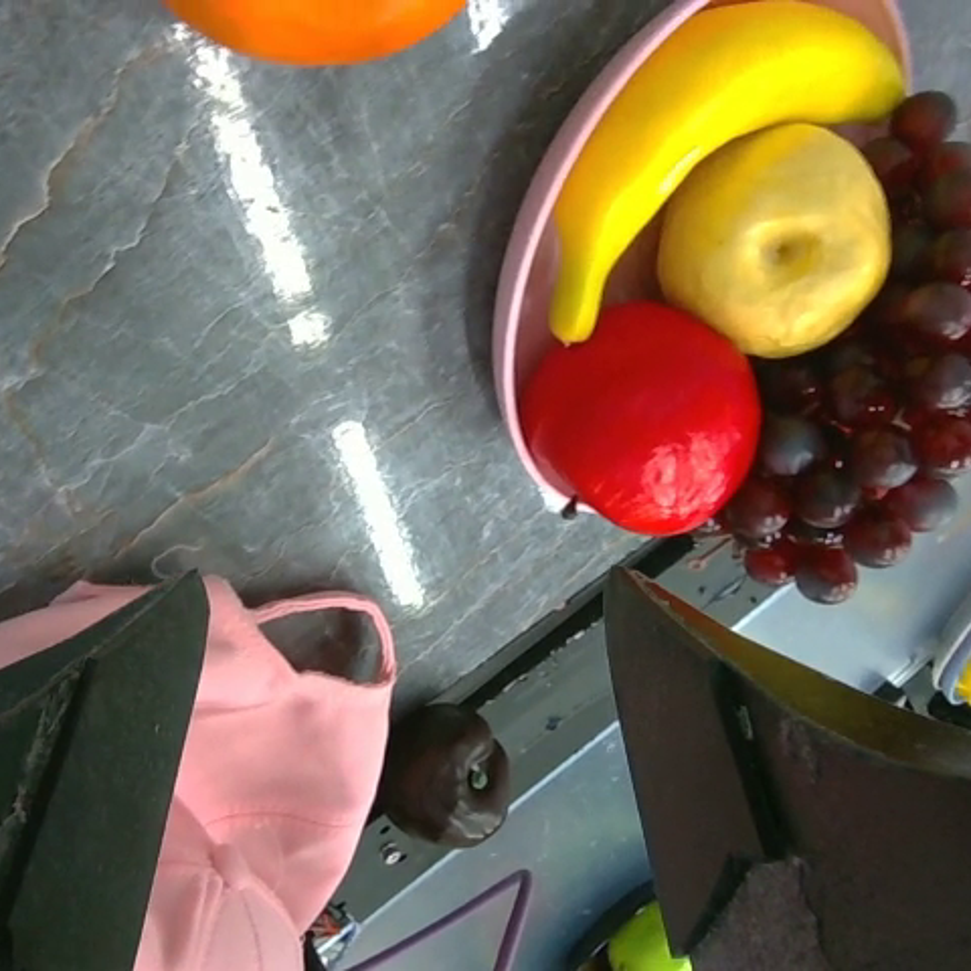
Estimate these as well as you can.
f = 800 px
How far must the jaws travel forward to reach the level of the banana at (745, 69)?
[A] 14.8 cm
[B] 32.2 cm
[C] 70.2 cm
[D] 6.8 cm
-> [A] 14.8 cm
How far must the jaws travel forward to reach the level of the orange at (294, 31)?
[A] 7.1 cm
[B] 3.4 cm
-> [A] 7.1 cm
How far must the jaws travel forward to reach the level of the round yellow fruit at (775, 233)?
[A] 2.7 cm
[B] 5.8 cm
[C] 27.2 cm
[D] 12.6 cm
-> [D] 12.6 cm
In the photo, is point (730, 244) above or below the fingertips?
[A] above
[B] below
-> [A] above
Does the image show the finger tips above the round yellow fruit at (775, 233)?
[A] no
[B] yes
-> [A] no
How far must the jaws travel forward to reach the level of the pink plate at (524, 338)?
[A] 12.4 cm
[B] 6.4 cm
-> [A] 12.4 cm
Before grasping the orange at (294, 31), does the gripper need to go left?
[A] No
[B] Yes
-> [B] Yes
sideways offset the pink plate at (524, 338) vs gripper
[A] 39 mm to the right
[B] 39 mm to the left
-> [A] 39 mm to the right
